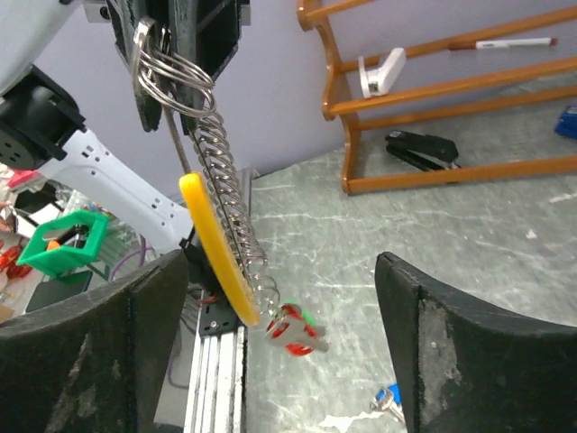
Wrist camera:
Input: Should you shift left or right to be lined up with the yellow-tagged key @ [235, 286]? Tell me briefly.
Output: Left, that's it.
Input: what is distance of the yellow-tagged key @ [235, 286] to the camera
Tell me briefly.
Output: 4.8 inches.
